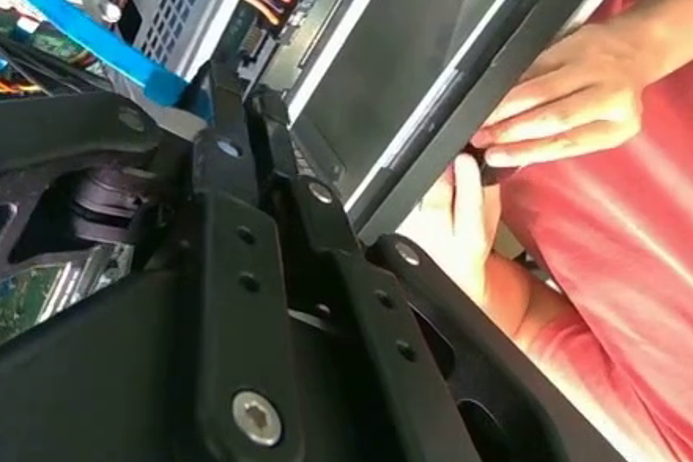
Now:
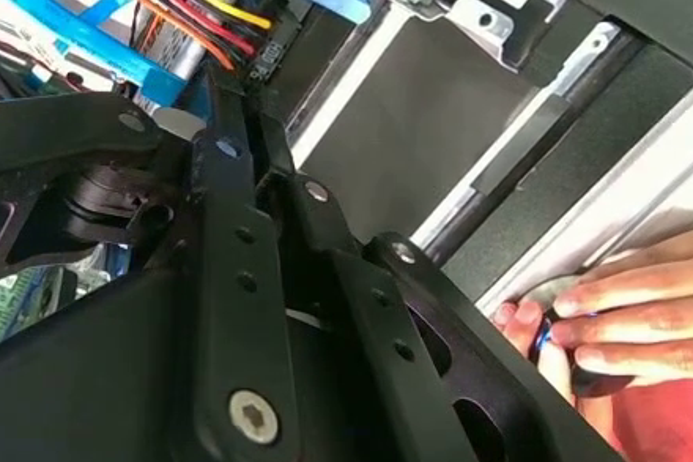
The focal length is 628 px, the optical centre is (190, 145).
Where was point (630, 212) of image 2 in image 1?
hidden
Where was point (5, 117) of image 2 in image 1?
on the gripper
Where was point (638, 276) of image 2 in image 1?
[523, 83]
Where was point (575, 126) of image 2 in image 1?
[533, 11]
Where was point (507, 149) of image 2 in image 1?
[482, 35]
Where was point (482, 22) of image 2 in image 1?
out of view
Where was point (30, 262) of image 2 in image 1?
on the gripper
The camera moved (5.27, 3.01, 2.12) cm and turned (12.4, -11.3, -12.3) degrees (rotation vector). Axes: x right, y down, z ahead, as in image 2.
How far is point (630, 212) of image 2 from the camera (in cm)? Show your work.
In image 1: hidden, so can't triangulate
Depth ≈ 38.8 cm
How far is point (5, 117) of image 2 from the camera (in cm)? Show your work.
In image 1: it moves with the camera, so can't triangulate
Depth ≈ 9.4 cm
